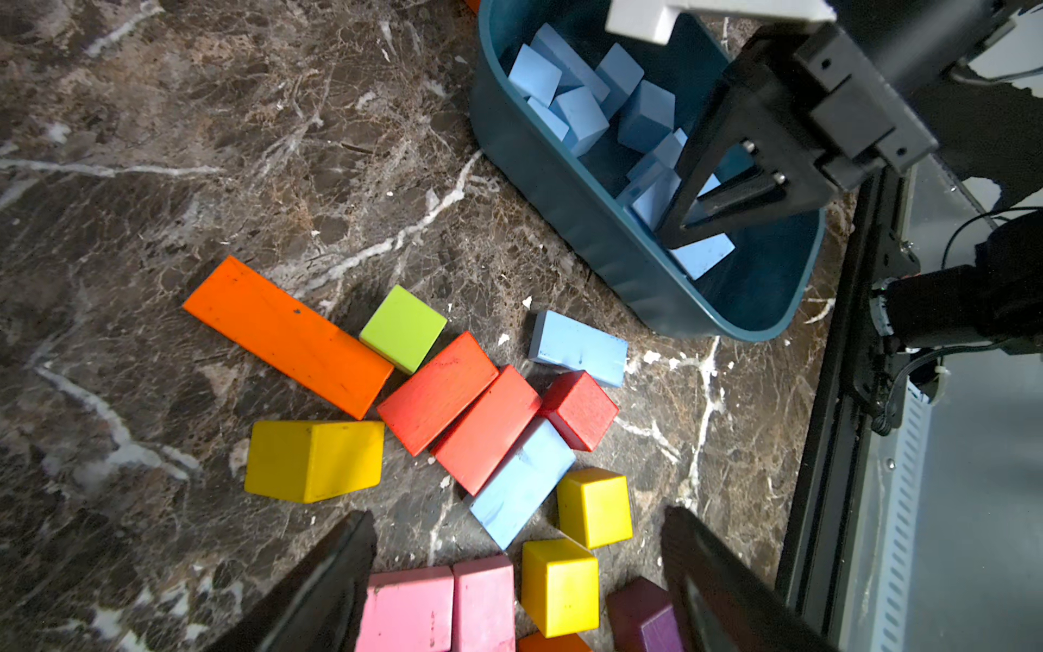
Which way do you tap the blue building block at pixel (534, 467), left or right in this view, to close the gap between it and the red-orange block at pixel (237, 302)?
Left.
To widen the gap between the blue building block at pixel (534, 467) and the red-orange block at pixel (237, 302) by nudging only the red-orange block at pixel (237, 302), which side of the red-orange block at pixel (237, 302) do you touch, right or left, in the camera's view?
Right.
If the photo were flipped upside down, which of the blue building block at pixel (534, 467) or the red-orange block at pixel (237, 302) would end up nearer the top edge?
The blue building block.
If y increases upward from the bottom of the image, is the y of the red-orange block at pixel (237, 302) minus the y of the blue building block at pixel (534, 467) negative or positive?
Positive.
